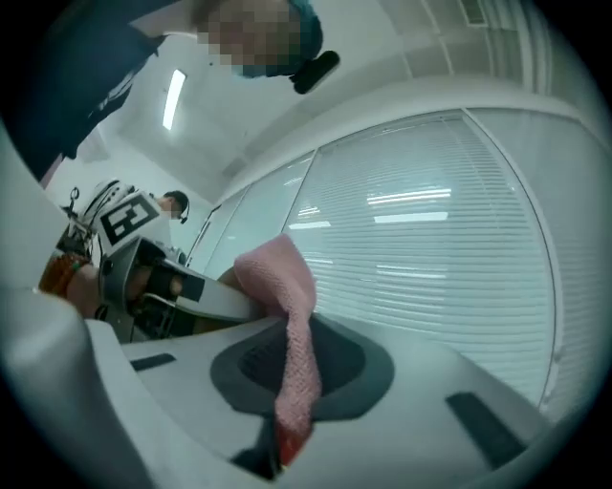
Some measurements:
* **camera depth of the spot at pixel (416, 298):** 19.2cm
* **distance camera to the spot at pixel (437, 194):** 23.9cm
